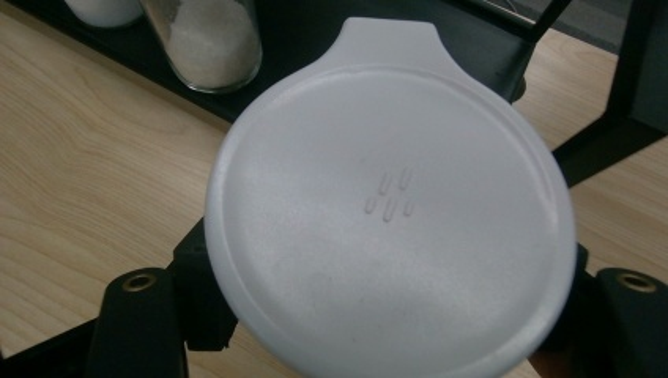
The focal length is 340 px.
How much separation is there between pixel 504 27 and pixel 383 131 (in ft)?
0.875

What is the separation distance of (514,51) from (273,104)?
0.262 meters

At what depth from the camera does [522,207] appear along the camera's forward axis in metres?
0.070

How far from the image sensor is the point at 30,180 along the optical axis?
0.681ft

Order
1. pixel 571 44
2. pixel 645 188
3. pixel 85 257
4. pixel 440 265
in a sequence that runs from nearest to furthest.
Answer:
pixel 440 265, pixel 85 257, pixel 645 188, pixel 571 44

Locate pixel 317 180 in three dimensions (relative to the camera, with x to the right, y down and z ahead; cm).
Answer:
(-0.3, -0.2, 7.1)

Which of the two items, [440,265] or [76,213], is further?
[76,213]

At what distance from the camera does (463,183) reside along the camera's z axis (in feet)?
0.235

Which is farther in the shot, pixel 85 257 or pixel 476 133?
pixel 85 257

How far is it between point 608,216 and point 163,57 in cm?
32.5

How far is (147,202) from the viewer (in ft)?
0.683

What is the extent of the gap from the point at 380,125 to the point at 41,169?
23.4cm

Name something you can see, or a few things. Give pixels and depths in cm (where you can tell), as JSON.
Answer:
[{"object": "rack leg", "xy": [607, 133]}, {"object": "round white lid", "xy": [389, 213], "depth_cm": 6.9}]

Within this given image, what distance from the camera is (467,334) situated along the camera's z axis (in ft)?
0.199

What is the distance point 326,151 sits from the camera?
0.074m

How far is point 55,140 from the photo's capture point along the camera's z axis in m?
0.220

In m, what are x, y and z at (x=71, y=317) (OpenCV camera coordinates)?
(-0.138, 0.068, 0.180)

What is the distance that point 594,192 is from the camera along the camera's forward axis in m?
0.237
